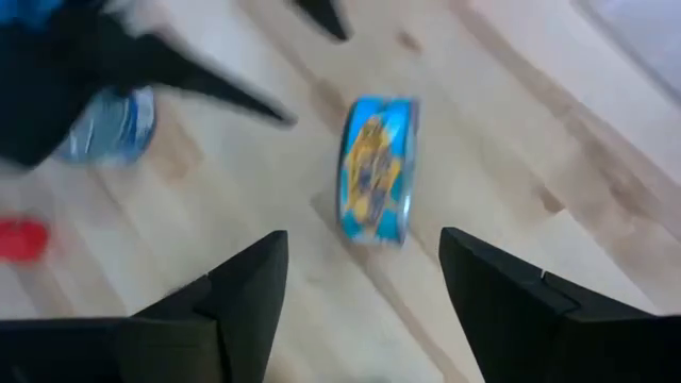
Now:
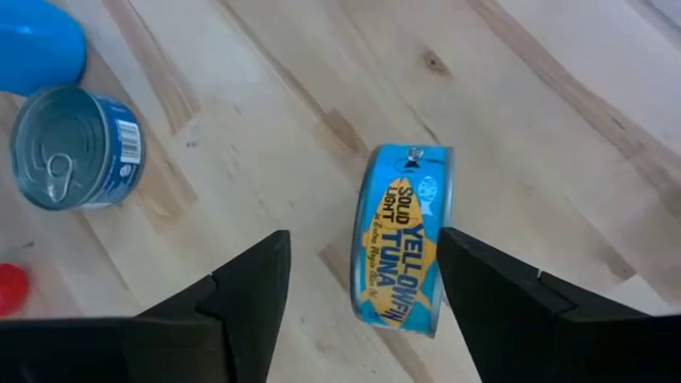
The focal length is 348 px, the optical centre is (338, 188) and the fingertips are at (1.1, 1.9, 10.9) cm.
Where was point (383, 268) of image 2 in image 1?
[361, 183]
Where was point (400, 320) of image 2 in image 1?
[375, 225]
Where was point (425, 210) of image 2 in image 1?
[391, 139]
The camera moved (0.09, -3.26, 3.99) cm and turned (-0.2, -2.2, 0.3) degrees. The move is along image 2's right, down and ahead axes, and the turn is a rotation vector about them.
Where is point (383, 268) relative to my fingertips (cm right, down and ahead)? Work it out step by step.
In image 1: (361, 183)
Lens distortion: small
Corrected for the turn = (361, 183) rotated by (0.2, 2.2, -0.3) degrees = (374, 182)
Disparity in y = 182 - 268 = -86 px
Pixels from centre = 182 - 188 = -6 px
Depth = (focal length * move down - pixels from centre * move ahead) / disparity = (348 * (-3.26) - (-6) * 3.99) / (-86) = (-1134.48 - (-23.94)) / (-86) = -1110.54 / (-86) = 12.9 cm
Right of the camera = (x - centre x) * depth / focal length = (383 - 338) * 12.9 / 348 = 1.7 cm
Down from the camera = (y - centre y) * depth / focal length = (268 - 188) * 12.9 / 348 = 3.0 cm
Offset = (right, down, depth) - fingertips = (1.7, 3.0, 12.9) - (1.1, 1.9, 10.9) = (0.6, 1.1, 2.0) cm
If I closed now, would that point be between the fingertips? maybe
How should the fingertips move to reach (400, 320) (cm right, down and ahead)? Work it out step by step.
In image 1: (375, 225)
Lens distortion: small
Corrected for the turn = (375, 225) rotated by (0.2, 2.2, -0.3) degrees = (389, 224)
Disparity in y = 224 - 320 = -96 px
Pixels from centre = 224 - 188 = 36 px
Depth = (focal length * move down - pixels from centre * move ahead) / disparity = (348 * (-3.26) - 36 * 3.99) / (-96) = (-1134.48 - 143.64) / (-96) = -1278.12 / (-96) = 13.3 cm
Right of the camera = (x - centre x) * depth / focal length = (400 - 338) * 13.3 / 348 = 2.4 cm
Down from the camera = (y - centre y) * depth / focal length = (320 - 188) * 13.3 / 348 = 5.0 cm
Offset = (right, down, depth) - fingertips = (2.4, 5.0, 13.3) - (1.1, 1.9, 10.9) = (1.3, 3.1, 2.4) cm
If I closed now, would that point be between the fingertips? no
